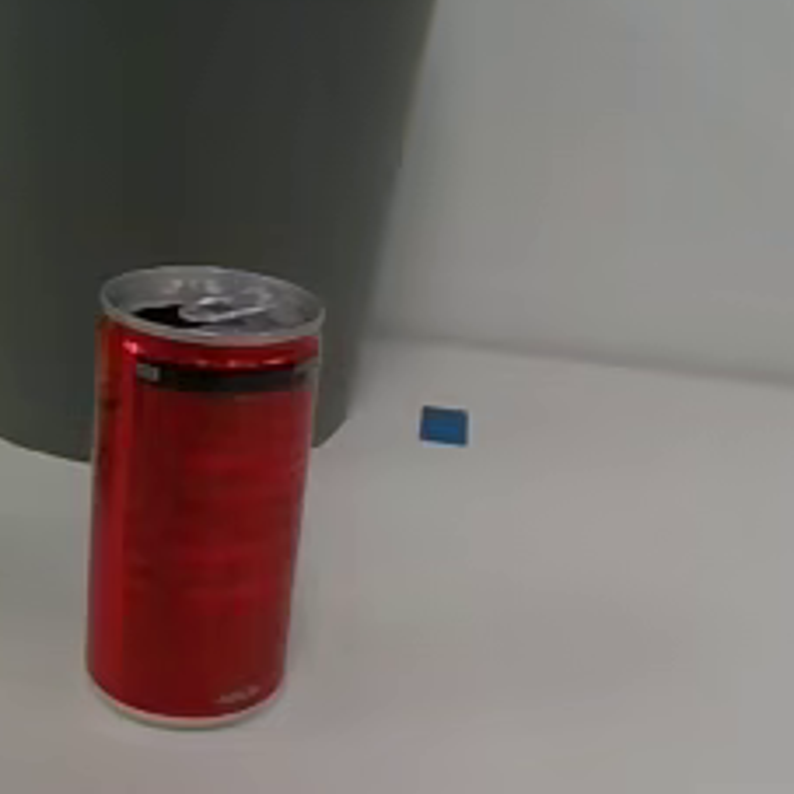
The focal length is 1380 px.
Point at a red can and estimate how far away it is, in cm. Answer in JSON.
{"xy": [204, 414], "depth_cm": 31.0}
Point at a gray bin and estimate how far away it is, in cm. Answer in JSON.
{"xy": [117, 8], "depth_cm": 41.3}
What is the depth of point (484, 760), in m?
0.35
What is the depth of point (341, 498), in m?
0.48
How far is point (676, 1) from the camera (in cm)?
58.7
